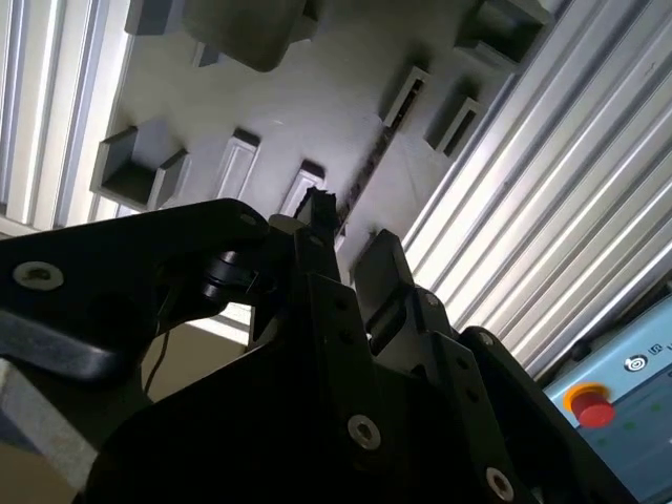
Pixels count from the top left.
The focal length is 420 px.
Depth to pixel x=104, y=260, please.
Roughly 2.9 inches
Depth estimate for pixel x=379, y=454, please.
Roughly 2.4 inches
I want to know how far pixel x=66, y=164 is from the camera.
Roughly 11.0 inches
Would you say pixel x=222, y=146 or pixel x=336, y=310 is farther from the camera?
Pixel x=222, y=146
